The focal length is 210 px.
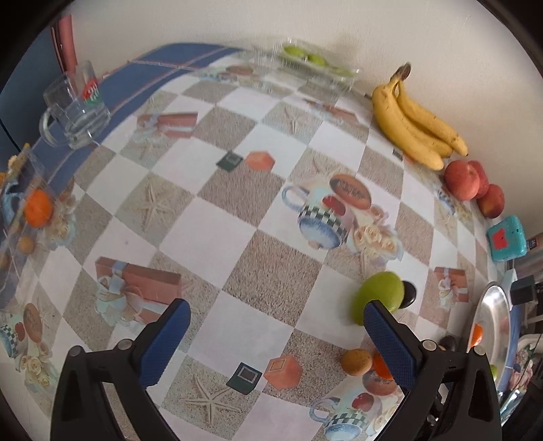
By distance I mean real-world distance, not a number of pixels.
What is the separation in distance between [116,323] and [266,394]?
138 millimetres

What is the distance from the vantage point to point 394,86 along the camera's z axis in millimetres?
234

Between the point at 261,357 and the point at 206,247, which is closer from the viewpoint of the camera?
the point at 261,357

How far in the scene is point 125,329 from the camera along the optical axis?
12.9 centimetres

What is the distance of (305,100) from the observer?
0.863 ft

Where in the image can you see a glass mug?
[76,112]

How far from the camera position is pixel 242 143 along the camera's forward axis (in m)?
0.21

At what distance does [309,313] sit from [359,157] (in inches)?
7.71

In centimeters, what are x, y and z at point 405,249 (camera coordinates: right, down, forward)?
(14.8, 1.1, 20.3)

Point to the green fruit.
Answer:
[377,300]

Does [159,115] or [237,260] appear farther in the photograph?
[159,115]

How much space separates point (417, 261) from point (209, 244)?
22.3 cm

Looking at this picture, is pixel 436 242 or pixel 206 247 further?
pixel 436 242

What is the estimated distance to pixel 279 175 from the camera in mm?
205

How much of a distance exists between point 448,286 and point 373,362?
0.15 metres

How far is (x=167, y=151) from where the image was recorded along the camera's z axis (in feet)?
0.64

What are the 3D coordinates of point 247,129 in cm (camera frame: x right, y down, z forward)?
(-3.2, -12.8, 21.9)

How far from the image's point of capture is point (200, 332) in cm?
14.3

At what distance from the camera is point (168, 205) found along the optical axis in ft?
0.57
